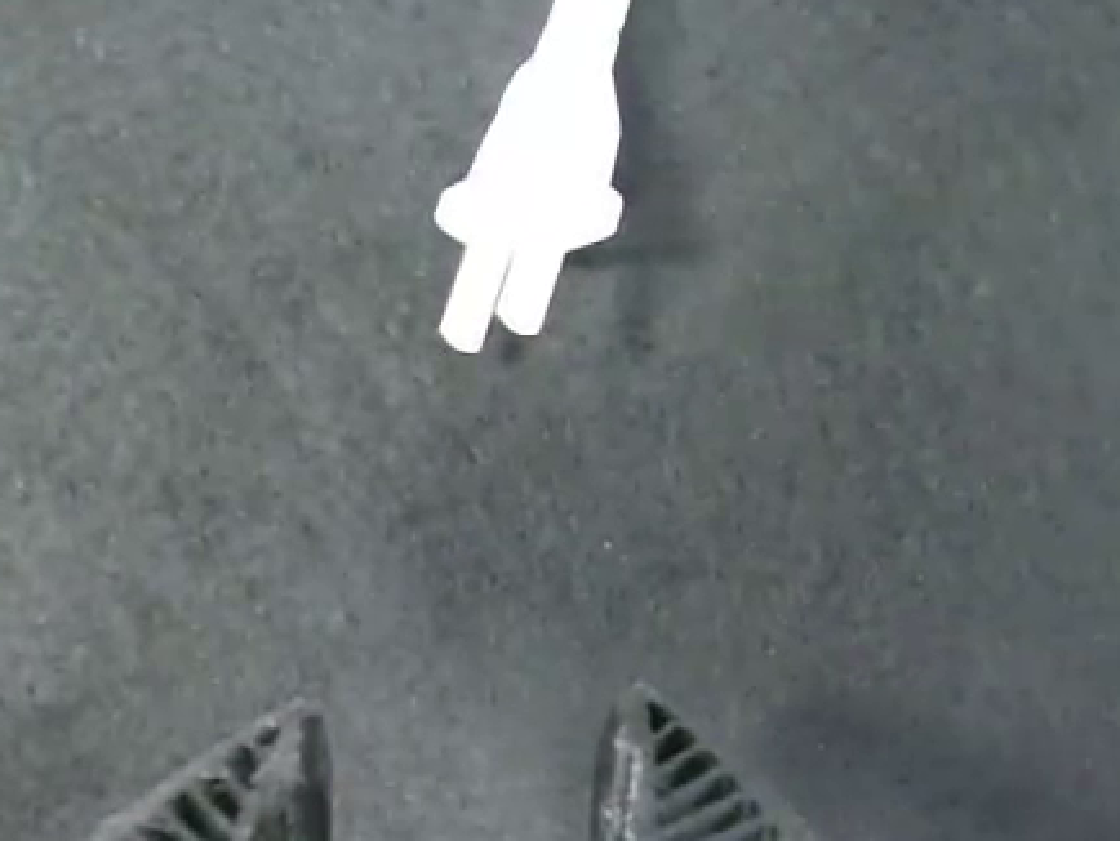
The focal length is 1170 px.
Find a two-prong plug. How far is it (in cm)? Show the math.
Pixel: (535, 174)
Edges: (452, 348), (615, 57)
Span in pixels = √((615 - 452)² + (348 - 57)²) = 334 px
Actual span ≈ 4.1 cm
Depth = focal length × actual span / span in pixels = 1170 × 4.1 / 334 = 14.4 cm
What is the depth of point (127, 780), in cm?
15.8
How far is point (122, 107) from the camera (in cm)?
16.0
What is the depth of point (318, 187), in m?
0.16
